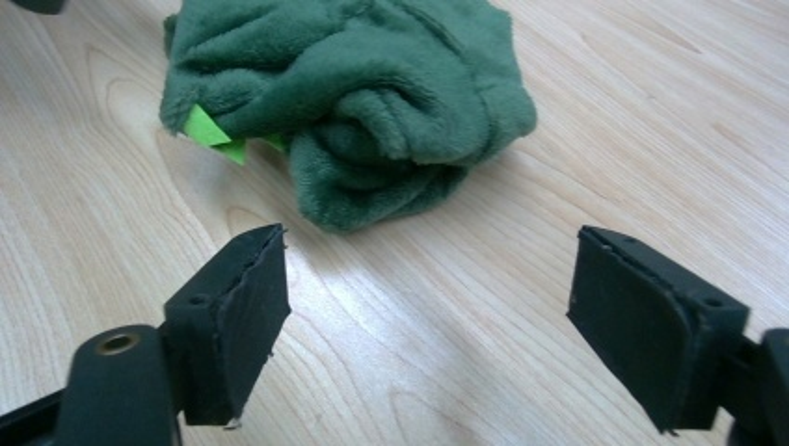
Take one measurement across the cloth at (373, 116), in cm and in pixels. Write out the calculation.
Physical size ≈ 13.5 cm
Edge pixels: (160, 116), (536, 116)
Apparent size = 536 − 160 = 376 px
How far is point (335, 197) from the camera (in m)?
0.142
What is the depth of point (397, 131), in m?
0.121
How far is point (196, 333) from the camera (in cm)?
6.4
